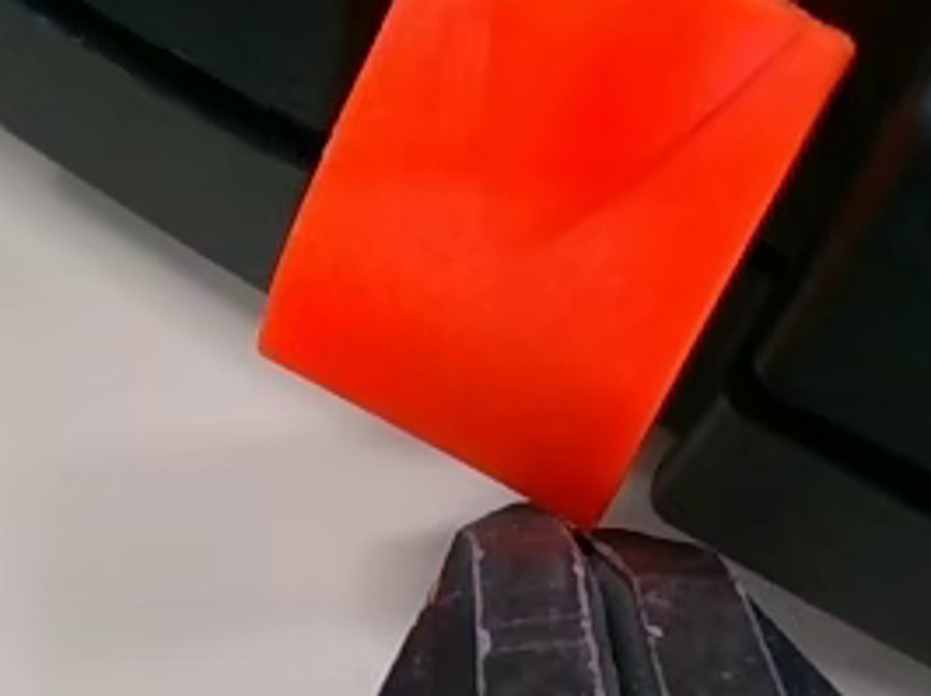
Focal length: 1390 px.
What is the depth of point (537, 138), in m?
0.079
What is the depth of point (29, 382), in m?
0.132
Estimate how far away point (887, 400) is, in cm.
9.6
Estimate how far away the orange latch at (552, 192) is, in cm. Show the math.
True size ≈ 2.5 cm
Endpoints: (352, 84), (724, 285)
Size in the image = sqrt((724 - 352)^2 + (285 - 84)^2) = 423 px
Depth = focal length * true size / size in the image = 1390 * 2.5 / 423 = 8.2 cm
